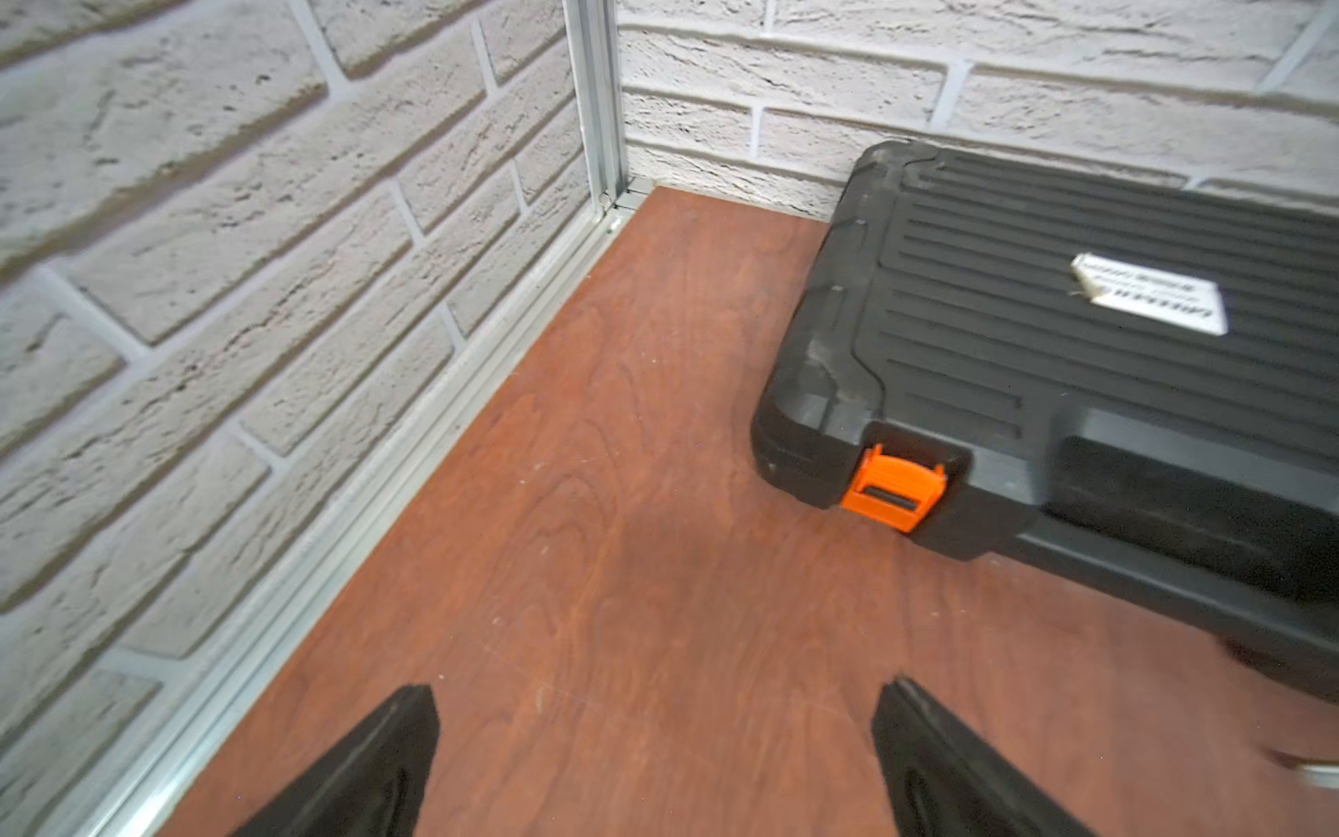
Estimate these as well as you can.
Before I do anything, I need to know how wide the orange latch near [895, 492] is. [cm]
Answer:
3.7 cm or so.
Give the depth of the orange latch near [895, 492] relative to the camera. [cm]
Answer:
I'd say 21.5 cm.
